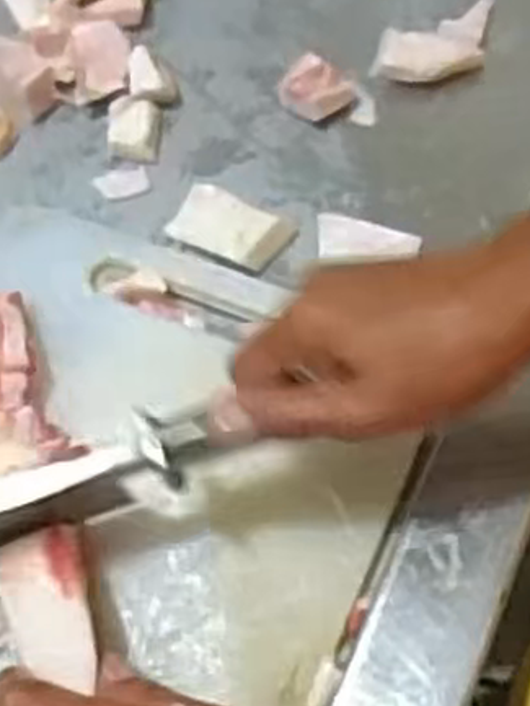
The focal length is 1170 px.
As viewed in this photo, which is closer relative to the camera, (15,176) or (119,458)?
(119,458)

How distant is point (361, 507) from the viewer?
51.8 centimetres

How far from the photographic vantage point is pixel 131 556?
51.0 cm

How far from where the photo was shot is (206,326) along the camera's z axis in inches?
22.17

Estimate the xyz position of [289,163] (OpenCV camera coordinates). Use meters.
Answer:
(0.013, -0.099, 0.605)

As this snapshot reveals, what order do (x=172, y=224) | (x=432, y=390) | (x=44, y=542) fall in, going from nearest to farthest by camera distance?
(x=432, y=390) < (x=44, y=542) < (x=172, y=224)

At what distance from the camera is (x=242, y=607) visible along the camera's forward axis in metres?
0.51

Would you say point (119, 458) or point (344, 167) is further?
point (344, 167)

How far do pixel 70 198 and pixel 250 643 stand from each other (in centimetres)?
24.0

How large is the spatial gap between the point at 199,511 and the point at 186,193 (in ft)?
0.55

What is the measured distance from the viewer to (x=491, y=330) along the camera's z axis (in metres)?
0.41

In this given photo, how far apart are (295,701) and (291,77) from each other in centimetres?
30.8

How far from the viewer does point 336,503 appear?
51.9cm

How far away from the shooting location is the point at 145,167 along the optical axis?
0.60m

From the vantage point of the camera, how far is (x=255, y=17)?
64.8 centimetres

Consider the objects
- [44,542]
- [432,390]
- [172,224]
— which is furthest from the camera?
[172,224]

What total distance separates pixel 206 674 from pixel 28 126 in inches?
11.36

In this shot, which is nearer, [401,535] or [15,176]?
[401,535]

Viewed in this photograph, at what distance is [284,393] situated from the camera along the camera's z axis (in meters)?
0.43

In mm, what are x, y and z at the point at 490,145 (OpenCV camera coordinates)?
(117, -108, 602)

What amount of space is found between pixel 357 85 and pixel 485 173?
0.08m

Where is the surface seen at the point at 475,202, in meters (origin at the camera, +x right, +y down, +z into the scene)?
(0.108, -0.077, 0.593)

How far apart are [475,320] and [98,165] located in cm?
26.1
